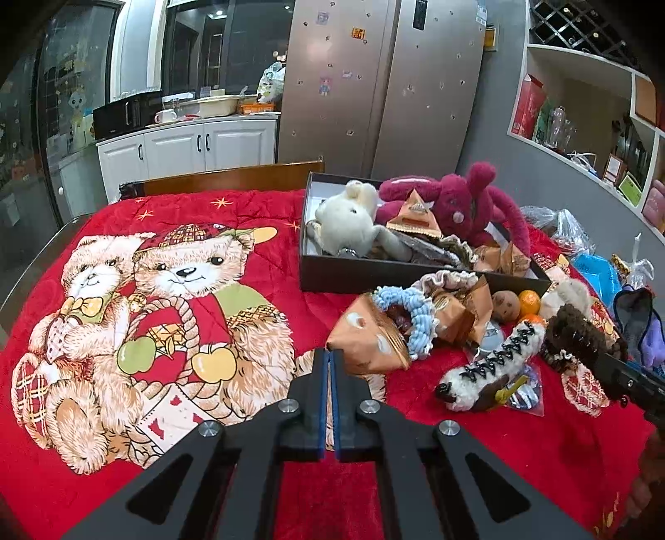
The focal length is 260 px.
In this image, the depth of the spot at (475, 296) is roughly 7.3 inches.
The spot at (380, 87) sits 32.9 inches from the camera.
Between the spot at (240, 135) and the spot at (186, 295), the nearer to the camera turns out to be the spot at (186, 295).
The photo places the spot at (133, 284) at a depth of 7.9 inches.
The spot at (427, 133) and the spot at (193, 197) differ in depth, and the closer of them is the spot at (193, 197).
